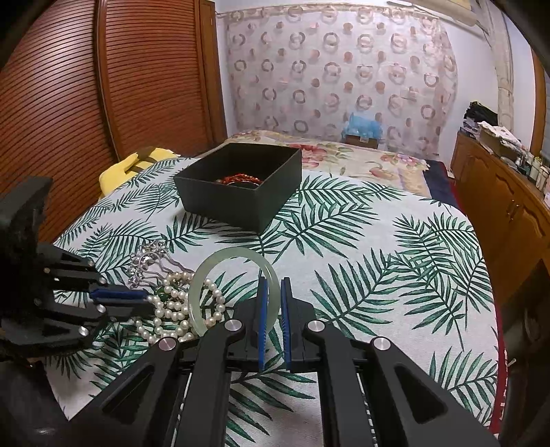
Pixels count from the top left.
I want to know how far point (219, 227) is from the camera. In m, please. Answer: The camera is 0.250 m from point (219, 227).
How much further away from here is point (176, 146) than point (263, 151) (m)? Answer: Something like 0.770 m.
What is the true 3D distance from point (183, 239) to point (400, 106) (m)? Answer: My estimate is 2.082 m.
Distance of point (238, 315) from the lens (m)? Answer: I'd say 0.089 m.
